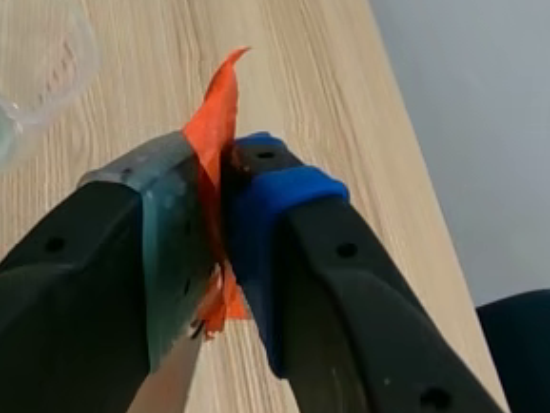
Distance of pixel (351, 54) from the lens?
69.4 centimetres
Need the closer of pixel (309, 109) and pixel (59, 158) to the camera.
pixel (59, 158)
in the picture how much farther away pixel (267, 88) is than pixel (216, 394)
16.7 centimetres
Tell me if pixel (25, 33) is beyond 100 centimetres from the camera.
no
